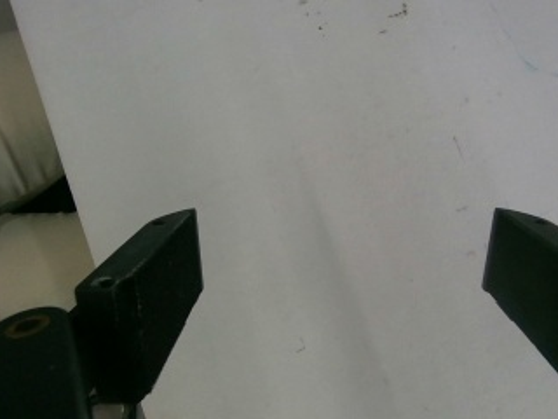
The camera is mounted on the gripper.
[request] Looking at this photo, what's the depth of the spot at <407, 74> in metres? Return JSON.
[reply] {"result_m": 0.238}
[request] Assess if the spot at <51, 77> is at a larger distance from the camera than the spot at <32, 95>. Return JSON.
[reply] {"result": false}
[request] Camera-to-spot at <513, 360> range in metres? Return JSON.
[reply] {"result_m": 0.211}
